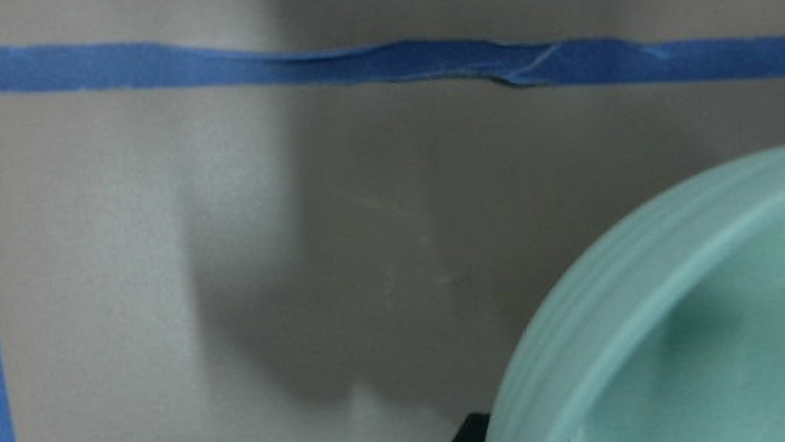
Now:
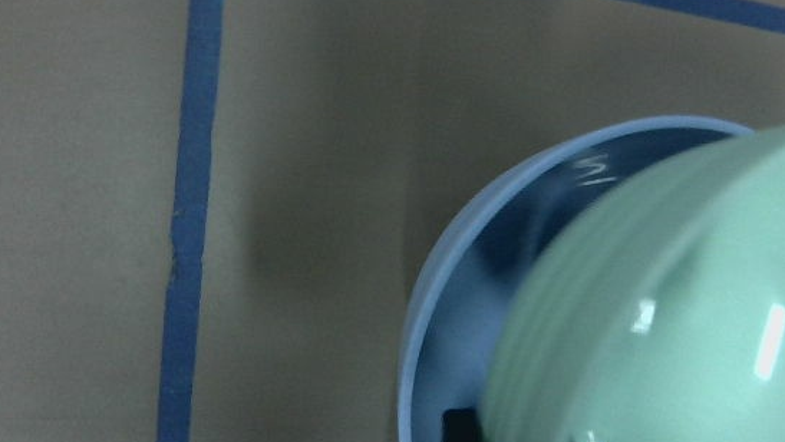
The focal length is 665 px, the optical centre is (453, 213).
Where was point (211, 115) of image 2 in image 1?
out of view
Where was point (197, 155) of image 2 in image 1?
out of view
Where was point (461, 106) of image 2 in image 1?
out of view
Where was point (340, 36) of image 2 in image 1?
out of view
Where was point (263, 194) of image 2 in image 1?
out of view
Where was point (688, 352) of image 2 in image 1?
out of view
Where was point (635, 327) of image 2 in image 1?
out of view
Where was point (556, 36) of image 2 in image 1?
out of view
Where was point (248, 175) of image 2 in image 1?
out of view
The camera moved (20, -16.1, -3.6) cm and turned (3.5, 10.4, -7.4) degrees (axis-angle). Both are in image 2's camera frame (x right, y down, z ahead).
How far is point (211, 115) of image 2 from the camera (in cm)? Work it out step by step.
In image 1: out of view, so can't triangulate
Depth ≈ 20.8 cm
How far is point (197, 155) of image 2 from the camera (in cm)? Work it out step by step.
In image 1: out of view, so can't triangulate
Depth ≈ 20.9 cm
